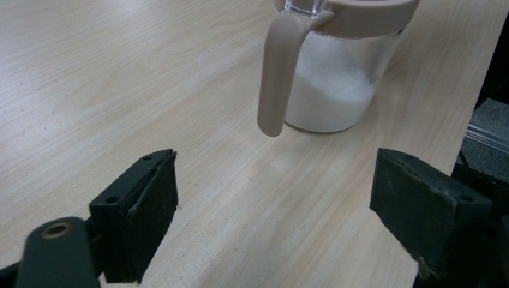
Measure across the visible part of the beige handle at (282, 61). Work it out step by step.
Real size ≈ 6.2 cm
Edge pixels: (256, 119), (304, 16)
Size in the image = √((304 − 256)² + (119 − 16)²) = 114 px
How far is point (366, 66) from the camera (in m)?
0.155
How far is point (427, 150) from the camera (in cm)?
18.6
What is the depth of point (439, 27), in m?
0.309
